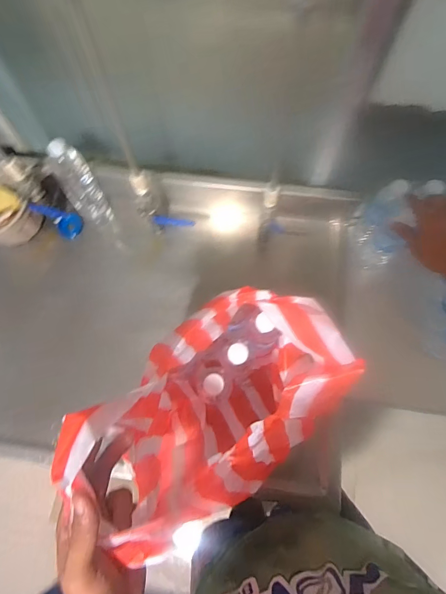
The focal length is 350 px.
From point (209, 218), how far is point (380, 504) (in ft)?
4.584

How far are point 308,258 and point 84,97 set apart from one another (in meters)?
0.685

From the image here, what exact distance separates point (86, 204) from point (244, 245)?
1.318ft

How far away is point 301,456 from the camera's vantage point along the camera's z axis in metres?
0.664

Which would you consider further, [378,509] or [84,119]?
[378,509]

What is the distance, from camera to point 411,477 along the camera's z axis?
1454mm

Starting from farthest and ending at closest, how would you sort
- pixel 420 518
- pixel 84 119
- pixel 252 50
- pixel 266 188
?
pixel 420 518
pixel 252 50
pixel 84 119
pixel 266 188

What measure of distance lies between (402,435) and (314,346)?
128.5cm

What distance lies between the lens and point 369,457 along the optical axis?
1.510 m

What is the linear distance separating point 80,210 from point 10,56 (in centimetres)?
30.1

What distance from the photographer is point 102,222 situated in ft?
2.809

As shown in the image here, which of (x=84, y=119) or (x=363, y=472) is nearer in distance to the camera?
(x=84, y=119)

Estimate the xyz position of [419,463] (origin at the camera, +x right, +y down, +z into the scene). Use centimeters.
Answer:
(81.2, 68.9, 144.7)

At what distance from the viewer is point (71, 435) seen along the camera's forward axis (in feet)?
1.073

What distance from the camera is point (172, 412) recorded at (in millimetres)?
672

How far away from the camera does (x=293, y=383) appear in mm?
493

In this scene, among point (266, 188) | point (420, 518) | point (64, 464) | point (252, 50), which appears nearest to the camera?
point (64, 464)

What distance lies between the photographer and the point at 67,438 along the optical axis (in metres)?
0.329

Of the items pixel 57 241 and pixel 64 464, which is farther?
pixel 57 241

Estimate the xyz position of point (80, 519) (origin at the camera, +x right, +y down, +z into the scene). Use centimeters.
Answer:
(-11.7, 18.2, 28.7)

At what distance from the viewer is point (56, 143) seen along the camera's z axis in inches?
26.52

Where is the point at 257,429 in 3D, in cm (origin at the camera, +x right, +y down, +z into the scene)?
(4.6, 17.7, 46.6)

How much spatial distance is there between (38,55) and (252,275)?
0.674 m
